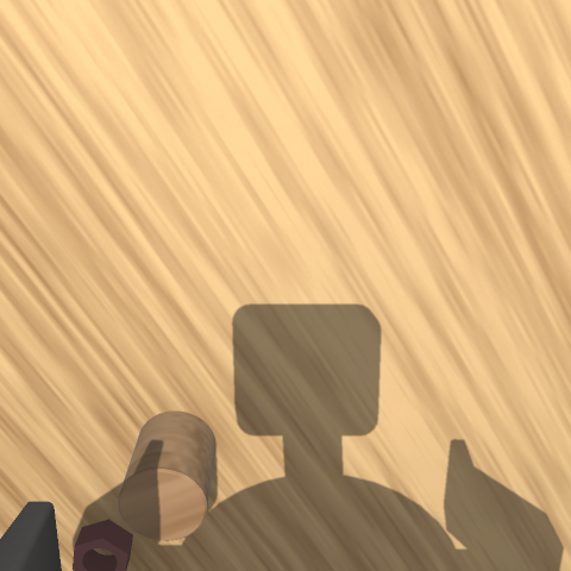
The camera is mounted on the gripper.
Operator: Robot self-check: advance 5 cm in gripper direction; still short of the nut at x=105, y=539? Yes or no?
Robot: Yes.
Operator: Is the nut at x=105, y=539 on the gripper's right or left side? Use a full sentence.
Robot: To reach the nut at x=105, y=539, the hand has to go left.
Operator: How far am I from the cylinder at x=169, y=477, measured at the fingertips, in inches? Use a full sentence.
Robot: The distance from the fingertips to the cylinder at x=169, y=477 is 4.2 in.
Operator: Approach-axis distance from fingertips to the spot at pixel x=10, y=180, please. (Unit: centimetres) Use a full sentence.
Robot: Depth-wise, along the approach, the spot at pixel x=10, y=180 lies in front of the fingers by 11.7 cm.
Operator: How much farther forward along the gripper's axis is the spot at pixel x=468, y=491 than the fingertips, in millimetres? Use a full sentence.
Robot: In the pointing direction, the distance still to close between the jaws and the spot at pixel x=468, y=491 is 124 mm.
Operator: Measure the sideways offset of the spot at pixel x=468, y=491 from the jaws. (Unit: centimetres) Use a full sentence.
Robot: The lateral offset of the spot at pixel x=468, y=491 from the gripper fingertips is 6.1 cm right.
